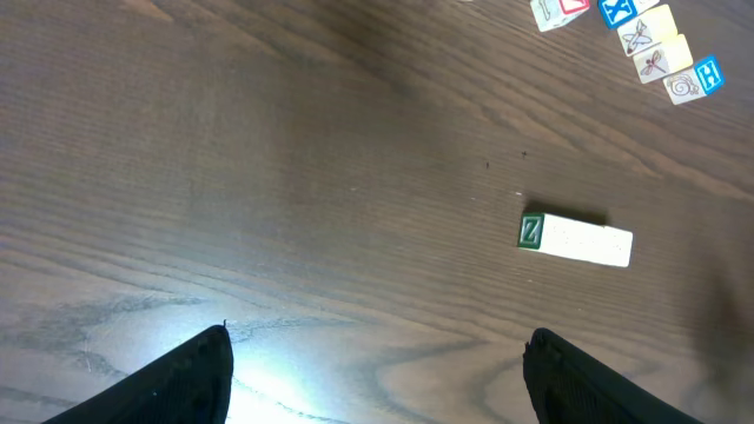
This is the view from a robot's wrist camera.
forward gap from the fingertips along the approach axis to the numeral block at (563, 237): 194 mm
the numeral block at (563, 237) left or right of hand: right
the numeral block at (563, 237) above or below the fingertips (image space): above
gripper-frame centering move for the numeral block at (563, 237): 147 mm to the right / 79 mm down
